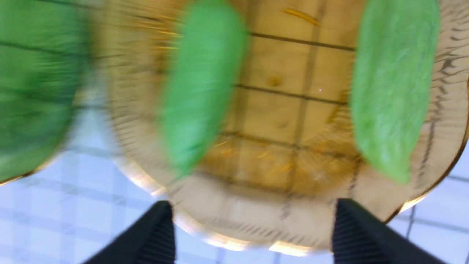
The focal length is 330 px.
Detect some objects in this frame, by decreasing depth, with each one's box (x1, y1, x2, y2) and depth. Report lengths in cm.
amber glass bowl: [100, 0, 469, 255]; 26.6 cm
green cucumber: [161, 0, 248, 177]; 21.3 cm
green cucumber: [350, 0, 440, 184]; 20.3 cm

